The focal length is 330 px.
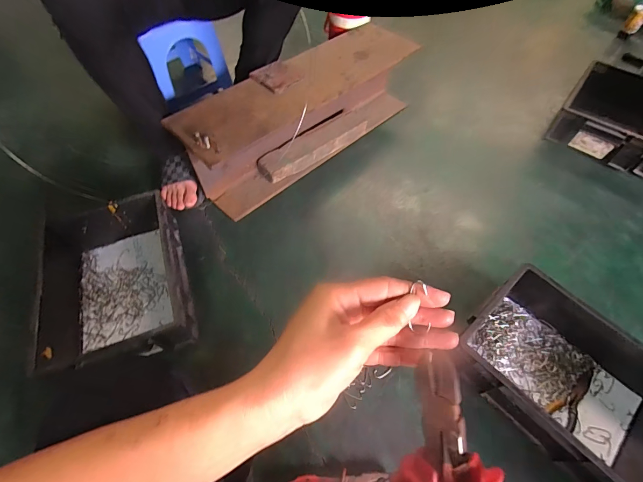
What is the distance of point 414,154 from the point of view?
1049mm

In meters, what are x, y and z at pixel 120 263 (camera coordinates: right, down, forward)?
(-0.468, 0.052, 0.780)

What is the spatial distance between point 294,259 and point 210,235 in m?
0.235

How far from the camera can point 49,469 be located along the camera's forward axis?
7.42 inches

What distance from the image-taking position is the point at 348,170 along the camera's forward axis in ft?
3.314

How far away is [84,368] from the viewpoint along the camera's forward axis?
512mm

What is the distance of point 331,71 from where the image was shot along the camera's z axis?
2.883ft

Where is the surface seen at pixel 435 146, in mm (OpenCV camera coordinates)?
(363, -302, 1070)

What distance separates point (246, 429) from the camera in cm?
18.6

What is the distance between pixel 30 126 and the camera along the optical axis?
3.336 feet

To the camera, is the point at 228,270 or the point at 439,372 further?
the point at 228,270

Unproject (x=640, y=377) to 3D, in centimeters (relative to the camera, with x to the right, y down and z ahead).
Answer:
(61.0, 26.1, 64.0)

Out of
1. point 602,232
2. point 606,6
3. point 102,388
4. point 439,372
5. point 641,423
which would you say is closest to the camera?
point 439,372

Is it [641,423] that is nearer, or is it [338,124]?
[641,423]

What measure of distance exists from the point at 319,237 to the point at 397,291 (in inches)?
23.31

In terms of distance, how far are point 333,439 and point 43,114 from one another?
1.241 m

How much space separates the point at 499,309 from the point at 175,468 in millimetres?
715

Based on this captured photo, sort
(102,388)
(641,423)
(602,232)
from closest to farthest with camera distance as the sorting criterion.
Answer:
(102,388)
(641,423)
(602,232)

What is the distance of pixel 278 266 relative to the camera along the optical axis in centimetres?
73.4

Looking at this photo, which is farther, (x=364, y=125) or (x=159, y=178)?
(x=364, y=125)

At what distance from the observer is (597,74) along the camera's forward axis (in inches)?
44.19

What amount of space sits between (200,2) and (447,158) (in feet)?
2.552

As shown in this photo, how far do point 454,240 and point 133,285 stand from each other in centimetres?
77.0
